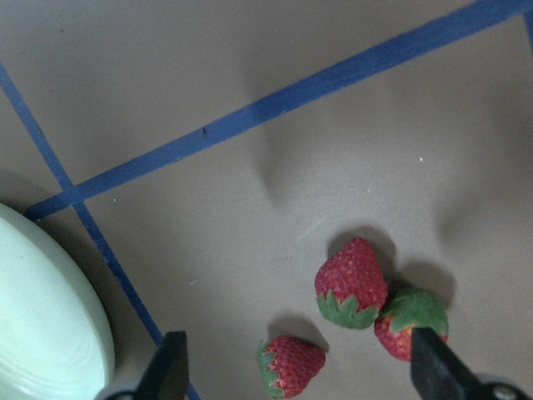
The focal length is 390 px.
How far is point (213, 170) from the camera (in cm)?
19.2
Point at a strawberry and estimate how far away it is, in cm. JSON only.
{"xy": [351, 287], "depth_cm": 16.4}
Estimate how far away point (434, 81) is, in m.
0.147
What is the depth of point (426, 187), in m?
0.164
